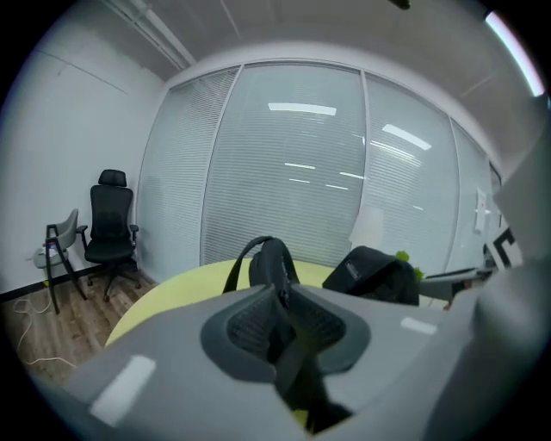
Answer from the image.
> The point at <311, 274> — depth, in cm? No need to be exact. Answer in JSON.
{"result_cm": 69}
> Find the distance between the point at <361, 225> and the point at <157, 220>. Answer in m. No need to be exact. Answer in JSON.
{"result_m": 1.65}
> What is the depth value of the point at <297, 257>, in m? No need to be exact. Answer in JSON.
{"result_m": 0.84}
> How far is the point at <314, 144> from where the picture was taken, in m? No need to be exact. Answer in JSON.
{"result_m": 0.78}
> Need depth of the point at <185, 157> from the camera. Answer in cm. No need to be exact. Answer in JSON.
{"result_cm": 92}
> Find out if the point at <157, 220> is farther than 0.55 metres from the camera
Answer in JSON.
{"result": true}
